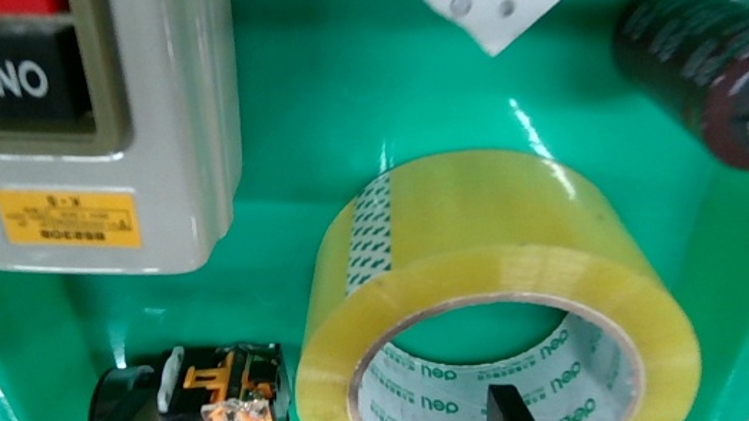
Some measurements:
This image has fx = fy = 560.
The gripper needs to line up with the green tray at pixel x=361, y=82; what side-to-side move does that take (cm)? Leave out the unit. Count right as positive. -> 1.0
